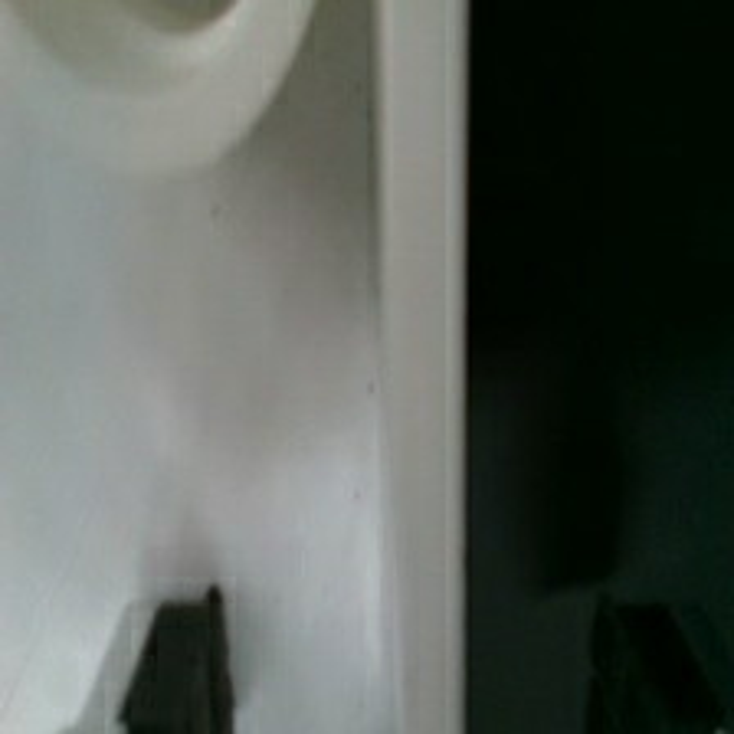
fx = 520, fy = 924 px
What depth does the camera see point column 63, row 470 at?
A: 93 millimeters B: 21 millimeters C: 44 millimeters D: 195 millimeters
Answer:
A: 93 millimeters
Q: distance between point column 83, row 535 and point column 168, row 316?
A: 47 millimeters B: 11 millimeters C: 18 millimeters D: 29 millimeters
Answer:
D: 29 millimeters
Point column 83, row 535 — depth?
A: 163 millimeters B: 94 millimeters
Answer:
B: 94 millimeters
